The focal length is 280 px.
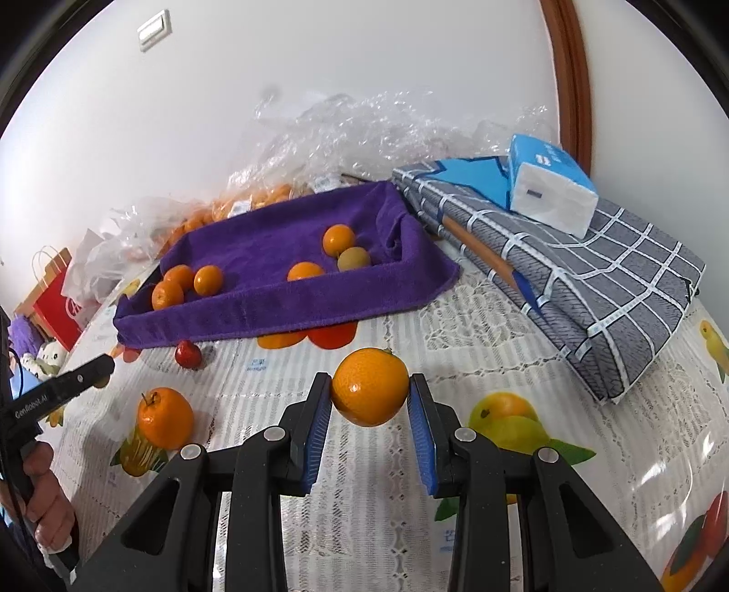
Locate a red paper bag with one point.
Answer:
[59, 296]

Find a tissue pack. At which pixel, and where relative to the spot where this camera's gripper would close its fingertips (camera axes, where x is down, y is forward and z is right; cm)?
(547,186), offset (-15.2, 7.6, 16.5)

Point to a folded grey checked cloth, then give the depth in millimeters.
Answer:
(592, 282), 155 millimeters

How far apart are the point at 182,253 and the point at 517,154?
1.496ft

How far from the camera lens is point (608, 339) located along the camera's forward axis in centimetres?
11.0

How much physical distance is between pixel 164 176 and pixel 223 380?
57.4cm

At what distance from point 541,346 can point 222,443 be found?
0.216 m

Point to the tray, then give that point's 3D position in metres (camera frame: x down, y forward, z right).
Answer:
(273,309), at (-0.001, 0.202, -0.072)

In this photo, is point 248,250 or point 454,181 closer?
point 454,181

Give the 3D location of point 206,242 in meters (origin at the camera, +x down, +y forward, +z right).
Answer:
(-0.103, 0.366, -0.249)

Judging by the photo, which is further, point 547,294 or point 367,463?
point 547,294

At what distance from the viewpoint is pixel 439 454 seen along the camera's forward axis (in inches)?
2.84

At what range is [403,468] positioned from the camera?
4.86 inches

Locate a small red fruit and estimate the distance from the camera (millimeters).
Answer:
(188,354), 192 millimeters

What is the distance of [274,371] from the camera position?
18.7 centimetres

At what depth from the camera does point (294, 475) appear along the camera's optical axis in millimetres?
66

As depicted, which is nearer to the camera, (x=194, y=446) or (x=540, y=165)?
(x=194, y=446)

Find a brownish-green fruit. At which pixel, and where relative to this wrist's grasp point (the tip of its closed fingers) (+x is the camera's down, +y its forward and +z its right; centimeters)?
[354,258], offset (-7.9, 9.8, -1.4)

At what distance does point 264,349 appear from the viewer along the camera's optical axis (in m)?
0.205

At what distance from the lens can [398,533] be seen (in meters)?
0.097

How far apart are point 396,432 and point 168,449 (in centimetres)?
15.0

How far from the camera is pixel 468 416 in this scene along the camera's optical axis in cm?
13.8

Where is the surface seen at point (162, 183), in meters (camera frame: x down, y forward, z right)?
(-0.295, 0.469, -0.480)
